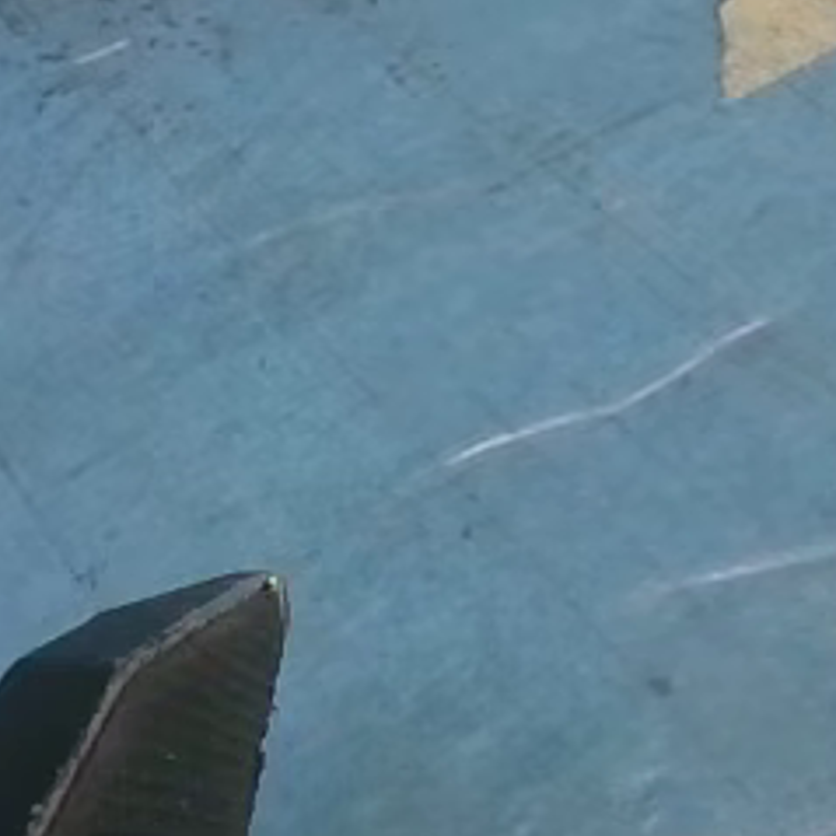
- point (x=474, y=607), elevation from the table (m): 0.000
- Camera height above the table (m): 0.111
